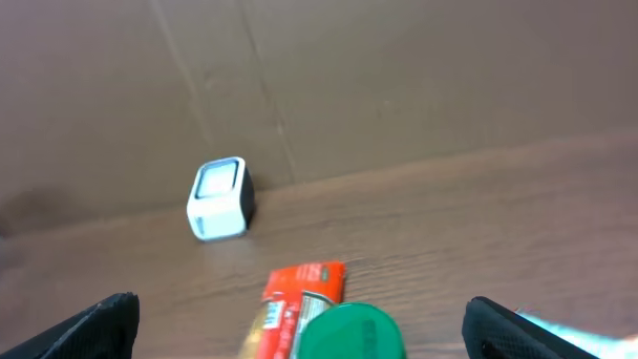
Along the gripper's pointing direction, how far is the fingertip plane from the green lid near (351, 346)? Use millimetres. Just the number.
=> 71
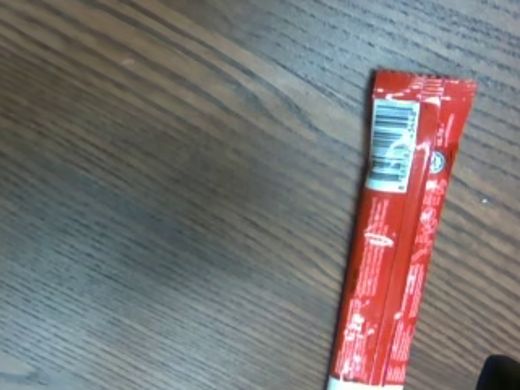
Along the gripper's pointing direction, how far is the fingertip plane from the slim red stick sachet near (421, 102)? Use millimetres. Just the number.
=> 113
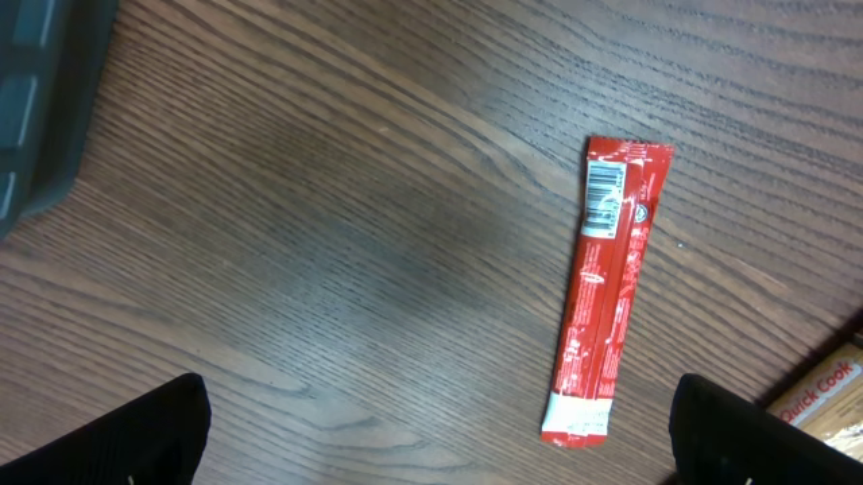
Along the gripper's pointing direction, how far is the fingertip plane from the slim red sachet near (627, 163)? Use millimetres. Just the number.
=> 113
